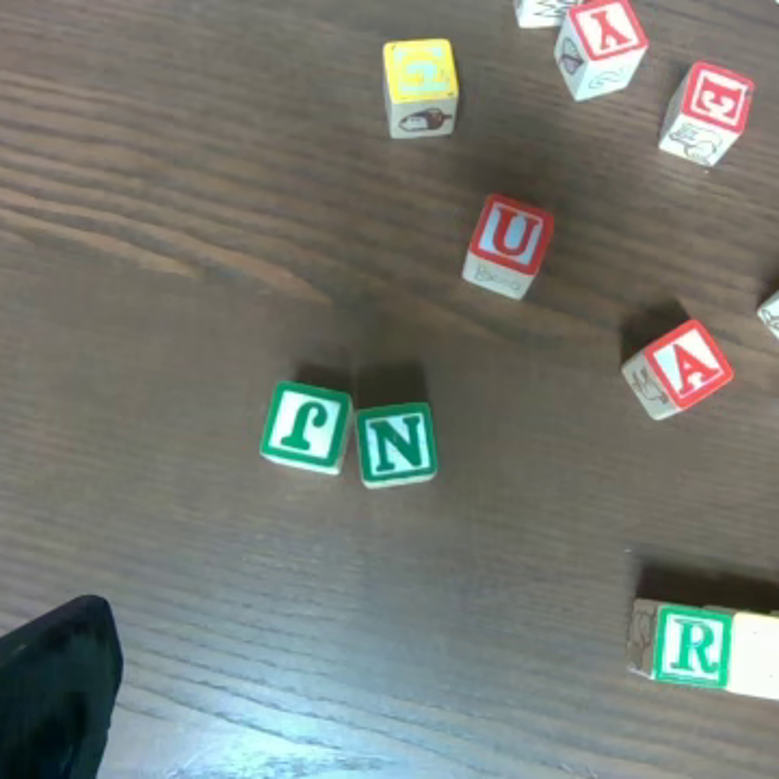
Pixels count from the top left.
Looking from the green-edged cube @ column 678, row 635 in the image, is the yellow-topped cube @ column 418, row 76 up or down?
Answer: Up
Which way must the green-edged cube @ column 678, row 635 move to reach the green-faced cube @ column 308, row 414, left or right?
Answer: Left
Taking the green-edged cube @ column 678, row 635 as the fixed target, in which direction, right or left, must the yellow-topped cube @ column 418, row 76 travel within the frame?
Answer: Right
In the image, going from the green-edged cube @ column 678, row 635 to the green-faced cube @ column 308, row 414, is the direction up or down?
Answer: Up
